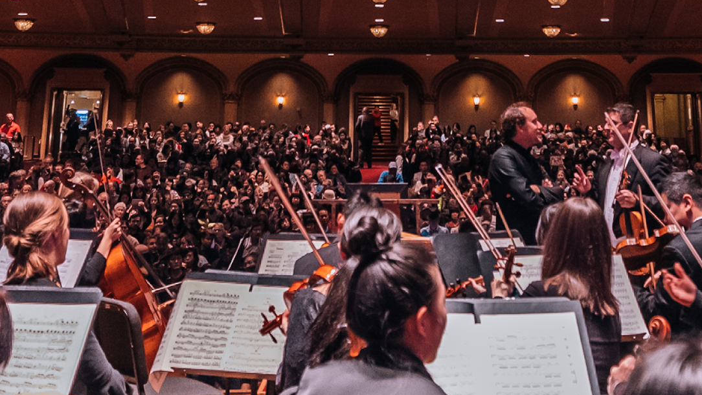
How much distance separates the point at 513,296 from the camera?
3.00 meters

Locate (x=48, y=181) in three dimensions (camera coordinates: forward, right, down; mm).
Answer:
(8343, -3086, -175)

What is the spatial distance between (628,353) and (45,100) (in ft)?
57.3

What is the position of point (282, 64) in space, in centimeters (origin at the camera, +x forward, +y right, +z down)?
(1834, -157, -310)

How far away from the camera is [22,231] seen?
8.58 ft

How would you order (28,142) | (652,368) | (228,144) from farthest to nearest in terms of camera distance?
(28,142) > (228,144) > (652,368)

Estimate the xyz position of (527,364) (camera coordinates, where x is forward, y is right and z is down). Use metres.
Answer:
(2.05, 0.46, 0.43)

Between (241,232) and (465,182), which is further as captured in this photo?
(465,182)

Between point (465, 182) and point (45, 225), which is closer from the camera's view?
point (45, 225)

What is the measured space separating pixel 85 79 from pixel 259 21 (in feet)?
14.8

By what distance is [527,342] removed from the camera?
2.08 metres

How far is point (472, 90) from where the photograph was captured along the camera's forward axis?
1834 cm

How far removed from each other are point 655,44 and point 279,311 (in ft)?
52.0

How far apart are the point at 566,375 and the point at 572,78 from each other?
17.0m

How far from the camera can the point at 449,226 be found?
9.06 metres

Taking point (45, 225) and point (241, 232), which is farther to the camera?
point (241, 232)

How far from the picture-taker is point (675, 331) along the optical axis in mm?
3008

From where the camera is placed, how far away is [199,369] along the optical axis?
118 inches

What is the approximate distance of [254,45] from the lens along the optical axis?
17806 millimetres

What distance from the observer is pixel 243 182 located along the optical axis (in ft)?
36.7

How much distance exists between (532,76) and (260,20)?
6.40m

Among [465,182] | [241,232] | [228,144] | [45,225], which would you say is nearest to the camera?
[45,225]

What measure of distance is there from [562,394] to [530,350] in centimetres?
14
